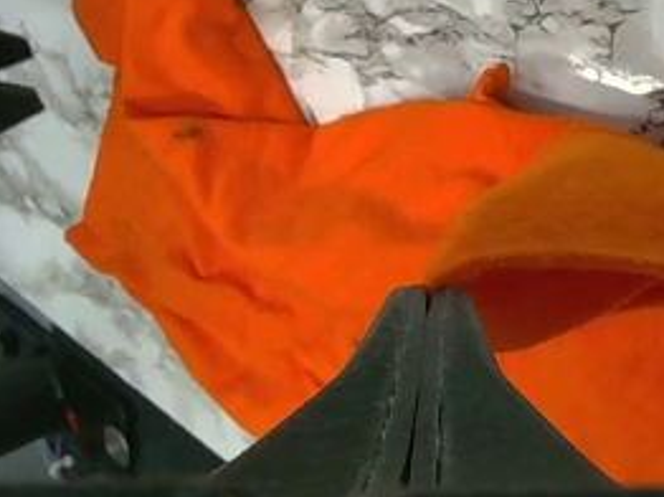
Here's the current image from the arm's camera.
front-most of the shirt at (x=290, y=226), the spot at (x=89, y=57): The shirt at (x=290, y=226).
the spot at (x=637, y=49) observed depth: 31.4 centimetres.
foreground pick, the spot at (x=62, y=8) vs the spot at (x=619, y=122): The spot at (x=619, y=122).
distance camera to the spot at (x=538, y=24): 34.1 centimetres.
